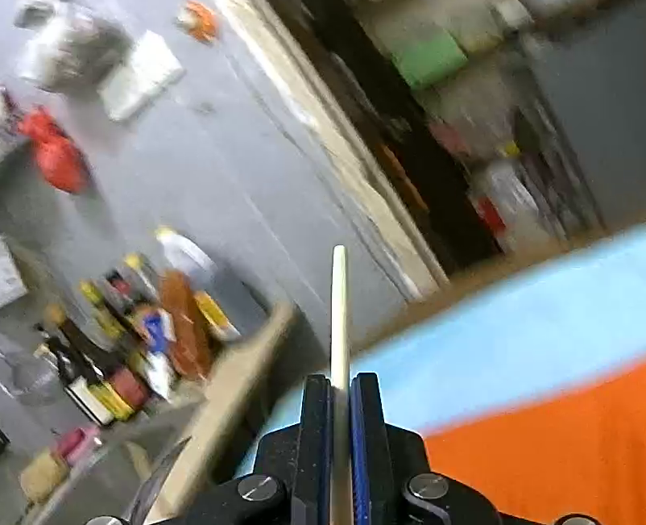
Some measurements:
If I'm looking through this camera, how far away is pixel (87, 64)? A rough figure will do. 75 centimetres
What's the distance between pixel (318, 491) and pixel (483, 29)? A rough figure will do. 204 centimetres
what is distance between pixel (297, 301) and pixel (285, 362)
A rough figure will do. 15 centimetres
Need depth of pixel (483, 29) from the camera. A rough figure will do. 175 centimetres
